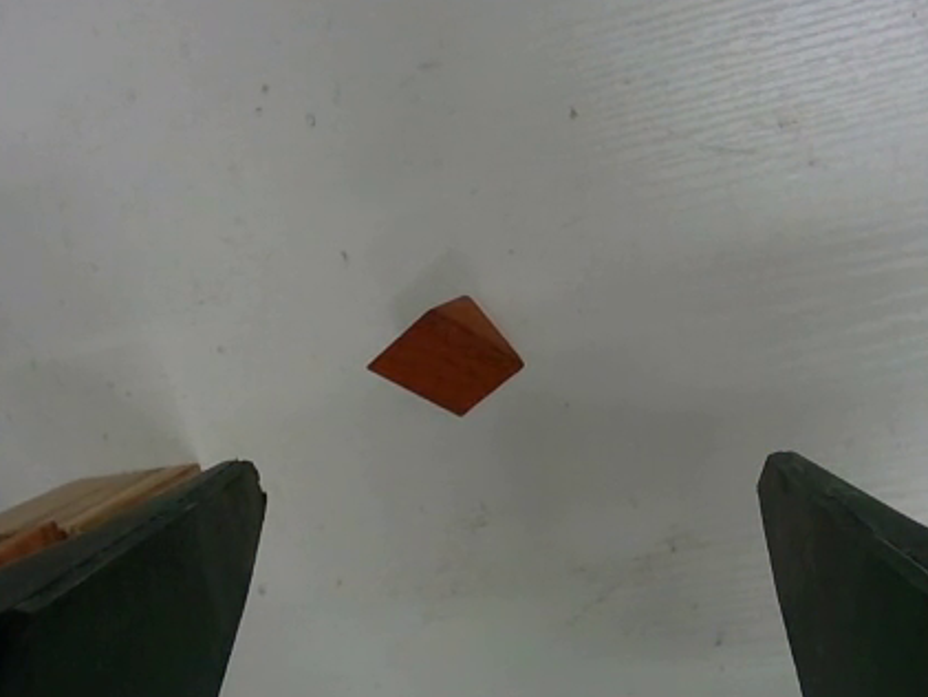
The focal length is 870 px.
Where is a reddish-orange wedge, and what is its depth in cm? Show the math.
Pixel: (446, 358)
Endpoints: (411, 391), (493, 324)
Apparent size = sqrt((493 - 411)^2 + (391 - 324)^2) = 106 px
Actual size ≈ 3.3 cm
Distance = focal length * actual size / apparent size = 870 * 3.3 / 106 = 27.1 cm
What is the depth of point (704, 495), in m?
0.27
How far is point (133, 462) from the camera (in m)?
0.32
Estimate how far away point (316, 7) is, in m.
0.27
